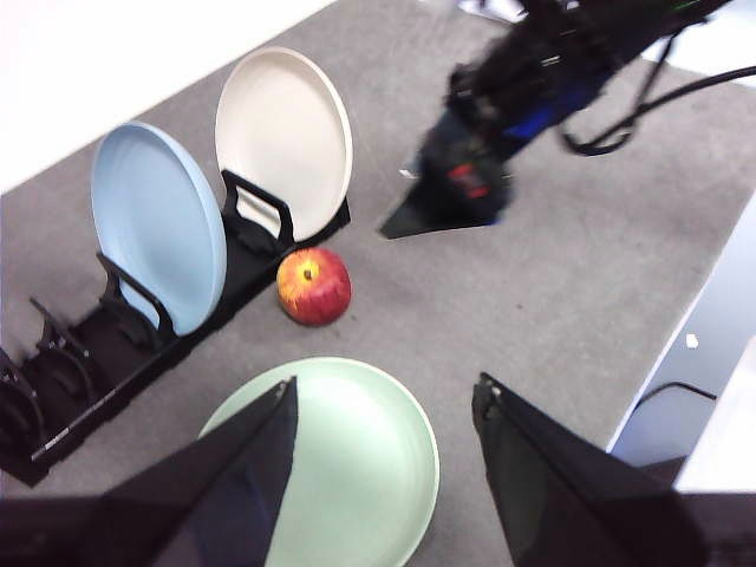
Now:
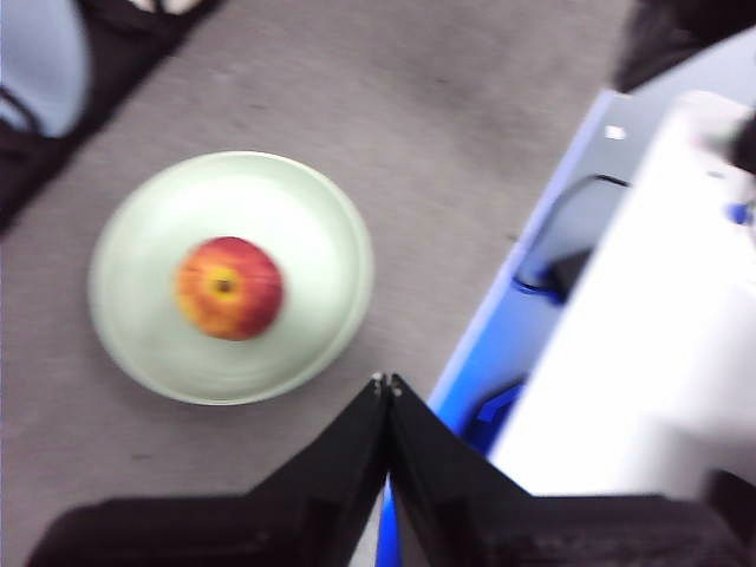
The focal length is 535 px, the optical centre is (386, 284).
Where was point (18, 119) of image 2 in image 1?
[156, 319]
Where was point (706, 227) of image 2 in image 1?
out of view
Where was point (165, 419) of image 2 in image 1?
out of view
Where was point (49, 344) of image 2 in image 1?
hidden
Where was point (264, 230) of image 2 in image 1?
[346, 433]
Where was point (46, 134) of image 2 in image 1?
[176, 333]
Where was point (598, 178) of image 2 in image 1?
[674, 385]
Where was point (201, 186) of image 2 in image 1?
hidden
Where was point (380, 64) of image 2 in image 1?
[462, 288]
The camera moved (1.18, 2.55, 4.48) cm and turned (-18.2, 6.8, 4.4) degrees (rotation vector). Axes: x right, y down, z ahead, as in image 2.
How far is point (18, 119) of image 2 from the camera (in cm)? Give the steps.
Same point in image 1: (156, 319)
Lens distortion: small
Without the rotation = (156, 319) rotated by (18.2, -6.8, -4.4) degrees = (66, 165)
Parallax in x = 66 - 18 = 48 px
Pixels from centre = 66 - 386 = -320 px
Depth = (focal length * move right - pixels from centre * move ahead) / parallax = (535 * 1.18 - (-320) * 4.48) / 48 = (631.3 - (-1433.6)) / 48 = 2064.9 / 48 = 43.0 cm
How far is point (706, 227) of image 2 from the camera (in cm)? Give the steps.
Same point in image 1: out of view, so can't triangulate
Depth: about 41.3 cm
